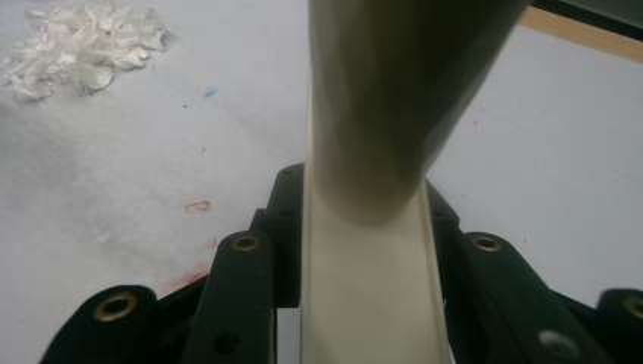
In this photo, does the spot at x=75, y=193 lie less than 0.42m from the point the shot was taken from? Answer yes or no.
yes
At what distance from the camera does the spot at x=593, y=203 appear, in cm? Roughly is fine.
21cm
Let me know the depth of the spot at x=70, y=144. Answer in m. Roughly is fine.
0.23m
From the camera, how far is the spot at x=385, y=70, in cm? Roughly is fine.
5cm
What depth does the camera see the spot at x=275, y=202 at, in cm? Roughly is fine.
9cm
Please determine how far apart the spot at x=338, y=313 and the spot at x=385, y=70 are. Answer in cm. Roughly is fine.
5cm
